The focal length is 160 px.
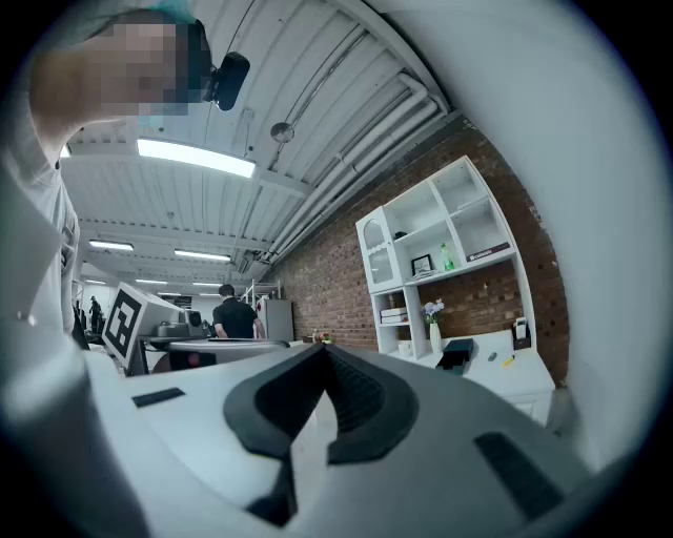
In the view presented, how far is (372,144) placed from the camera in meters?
1.295

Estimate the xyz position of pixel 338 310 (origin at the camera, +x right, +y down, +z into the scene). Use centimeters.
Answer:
(14.2, 56.1, 201.0)

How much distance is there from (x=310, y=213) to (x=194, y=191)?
1.757 metres

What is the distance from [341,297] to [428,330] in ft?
3.602

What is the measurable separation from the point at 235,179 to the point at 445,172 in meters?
2.278

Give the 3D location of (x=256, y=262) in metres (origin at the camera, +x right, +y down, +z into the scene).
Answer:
(-1.794, -0.129, 3.828)

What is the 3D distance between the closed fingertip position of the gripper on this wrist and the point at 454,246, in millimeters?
1267

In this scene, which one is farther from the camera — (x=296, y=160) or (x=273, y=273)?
(x=273, y=273)

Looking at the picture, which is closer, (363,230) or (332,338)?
(363,230)

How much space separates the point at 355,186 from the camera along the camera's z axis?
5.914 ft

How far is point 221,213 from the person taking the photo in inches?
92.91

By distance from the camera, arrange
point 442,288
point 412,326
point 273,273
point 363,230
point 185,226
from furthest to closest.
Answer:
point 273,273 > point 185,226 > point 363,230 > point 442,288 > point 412,326

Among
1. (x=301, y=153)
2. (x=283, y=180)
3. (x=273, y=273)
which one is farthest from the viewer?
(x=273, y=273)

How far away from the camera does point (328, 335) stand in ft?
6.182

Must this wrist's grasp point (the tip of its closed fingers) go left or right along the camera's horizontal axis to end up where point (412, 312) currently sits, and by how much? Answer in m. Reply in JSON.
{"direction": "right", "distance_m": 0.598}

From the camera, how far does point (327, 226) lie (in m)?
2.348

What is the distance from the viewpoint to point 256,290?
3.258m

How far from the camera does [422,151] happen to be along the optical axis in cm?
119.6

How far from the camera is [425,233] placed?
1.003 m

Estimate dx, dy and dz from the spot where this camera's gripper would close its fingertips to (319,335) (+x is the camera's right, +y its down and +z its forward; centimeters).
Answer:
(-10.0, 87.8, 194.8)

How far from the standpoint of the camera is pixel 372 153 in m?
1.317

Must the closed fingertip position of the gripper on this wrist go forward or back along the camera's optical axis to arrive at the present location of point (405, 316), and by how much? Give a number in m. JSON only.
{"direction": "forward", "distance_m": 0.954}

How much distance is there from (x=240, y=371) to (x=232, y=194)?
8.650 ft

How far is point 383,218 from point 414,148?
92.5 cm

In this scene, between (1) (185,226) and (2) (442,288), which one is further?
(1) (185,226)

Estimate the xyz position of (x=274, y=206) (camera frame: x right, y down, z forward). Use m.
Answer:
(-0.860, -1.008, 2.468)

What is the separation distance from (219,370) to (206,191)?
8.830 ft
